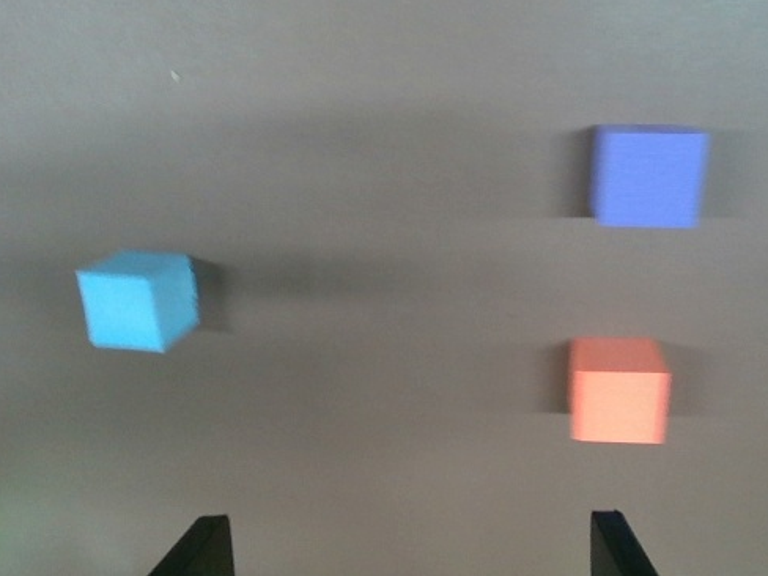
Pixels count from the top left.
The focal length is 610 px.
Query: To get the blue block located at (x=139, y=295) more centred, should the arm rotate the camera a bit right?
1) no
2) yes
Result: 1
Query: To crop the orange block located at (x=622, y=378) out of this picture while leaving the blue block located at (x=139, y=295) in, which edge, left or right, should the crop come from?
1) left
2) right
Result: 2
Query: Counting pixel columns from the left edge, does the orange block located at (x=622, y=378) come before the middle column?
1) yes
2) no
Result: 2
